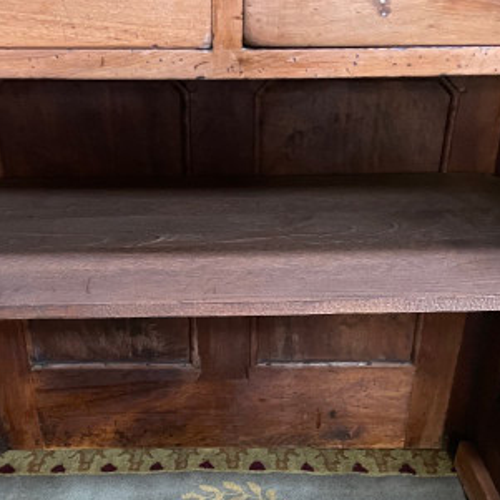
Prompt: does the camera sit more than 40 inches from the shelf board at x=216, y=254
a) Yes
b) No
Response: b)

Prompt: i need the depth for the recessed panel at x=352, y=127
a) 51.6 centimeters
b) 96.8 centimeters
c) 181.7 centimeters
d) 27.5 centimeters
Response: b)

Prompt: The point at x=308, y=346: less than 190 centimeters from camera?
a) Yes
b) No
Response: a)

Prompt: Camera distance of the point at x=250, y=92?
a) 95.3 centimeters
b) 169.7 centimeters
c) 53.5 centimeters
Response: a)

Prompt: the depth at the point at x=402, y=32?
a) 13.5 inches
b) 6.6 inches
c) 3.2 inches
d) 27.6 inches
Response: d)

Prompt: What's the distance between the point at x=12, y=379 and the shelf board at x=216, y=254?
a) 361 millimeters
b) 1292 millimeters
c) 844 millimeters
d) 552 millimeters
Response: a)

